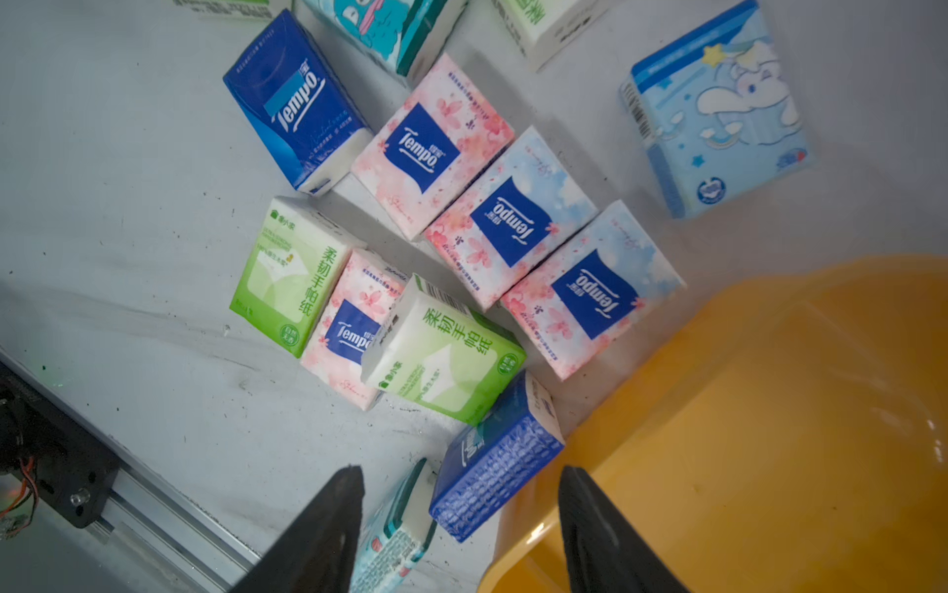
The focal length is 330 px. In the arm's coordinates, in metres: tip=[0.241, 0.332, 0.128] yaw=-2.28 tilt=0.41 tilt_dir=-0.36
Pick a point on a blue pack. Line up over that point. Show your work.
Blue pack: pixel (494, 457)
Going straight down, the gripper lands at: (487, 386)
Gap right in the picture ≈ 0.006 m
Gap up in the picture ≈ -0.025 m
Picture right, in the arm's axes = (cos(yaw), sin(yaw)) = (cos(-2.28), sin(-2.28)) = (-0.651, -0.759)
Picture up, in the arm's axes = (-sin(yaw), cos(yaw)) = (0.759, -0.651)
Move = gap right × picture right + gap up × picture up = 0.006 × (-0.651, -0.759) + (-0.025) × (0.759, -0.651) = (-0.023, 0.012) m
New position = tip + move = (0.241, 0.332) + (-0.023, 0.012) = (0.218, 0.344) m
Length of the move = √((-0.023)² + 0.012²) = 0.026 m
Already lined up (within 0.02 m)? 0.026 ≥ 0.02, so no
